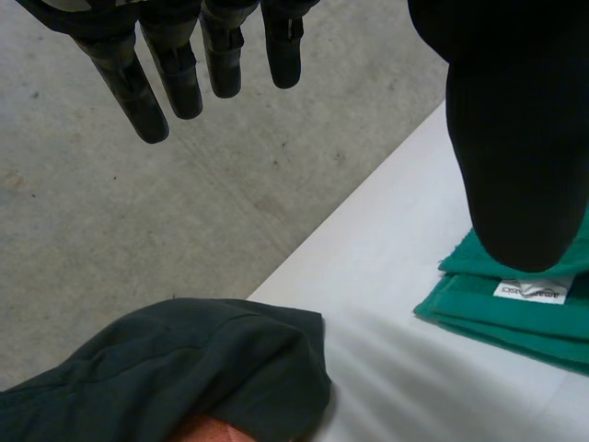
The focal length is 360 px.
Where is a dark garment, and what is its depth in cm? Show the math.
Pixel: (185, 369)
Opposite edges: (49, 370), (325, 370)
Size in the image = 325 - 49 = 276 px
Physical size ~ 20.9 cm
Depth = focal length * physical size / size in the image = 360 * 20.9 / 276 = 27.3 cm
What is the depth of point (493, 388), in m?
0.220
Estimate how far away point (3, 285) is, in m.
0.566
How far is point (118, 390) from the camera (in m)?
0.244
